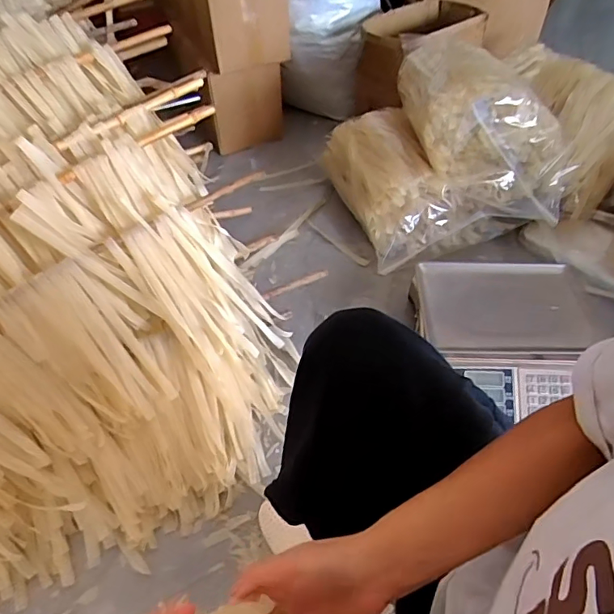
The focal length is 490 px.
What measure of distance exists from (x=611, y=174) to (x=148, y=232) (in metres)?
1.008

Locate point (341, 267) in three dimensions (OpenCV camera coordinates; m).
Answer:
(0.082, -0.093, 1.154)

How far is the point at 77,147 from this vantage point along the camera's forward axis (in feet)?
2.966

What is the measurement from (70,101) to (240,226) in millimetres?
484

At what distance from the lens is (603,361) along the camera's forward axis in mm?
378

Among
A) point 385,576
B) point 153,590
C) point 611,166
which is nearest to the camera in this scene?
point 385,576

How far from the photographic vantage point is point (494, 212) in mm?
1134

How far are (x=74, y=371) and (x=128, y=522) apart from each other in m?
0.256

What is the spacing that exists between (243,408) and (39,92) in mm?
706

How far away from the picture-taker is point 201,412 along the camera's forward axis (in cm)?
85.6

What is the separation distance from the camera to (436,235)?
1.102 metres

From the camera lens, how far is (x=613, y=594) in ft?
0.776

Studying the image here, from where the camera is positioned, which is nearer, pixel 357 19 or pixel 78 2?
pixel 78 2

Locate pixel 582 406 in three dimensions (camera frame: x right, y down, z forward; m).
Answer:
(0.219, 0.079, 0.388)

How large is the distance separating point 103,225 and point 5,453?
0.411 metres

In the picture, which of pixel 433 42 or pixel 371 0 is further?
pixel 371 0

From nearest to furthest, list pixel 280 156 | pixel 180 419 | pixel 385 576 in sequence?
1. pixel 385 576
2. pixel 180 419
3. pixel 280 156

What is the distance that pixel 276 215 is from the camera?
1.299 m

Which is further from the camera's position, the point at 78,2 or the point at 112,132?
the point at 78,2

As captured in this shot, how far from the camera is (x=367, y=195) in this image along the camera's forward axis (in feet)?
3.875

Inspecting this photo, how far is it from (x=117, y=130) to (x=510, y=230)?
879mm

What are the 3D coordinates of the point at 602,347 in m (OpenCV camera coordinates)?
(0.234, 0.032, 0.388)

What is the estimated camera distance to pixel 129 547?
2.502ft
